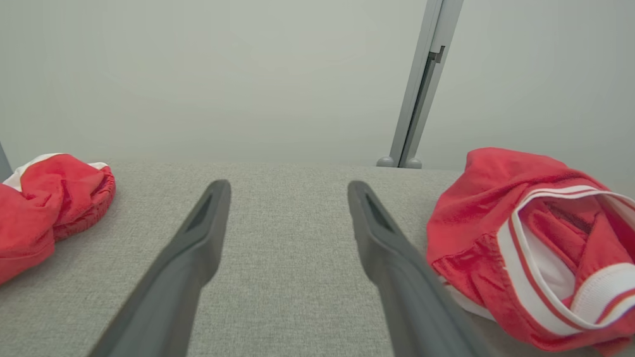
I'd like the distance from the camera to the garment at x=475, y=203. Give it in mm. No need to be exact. around 257 mm
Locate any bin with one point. not in this picture
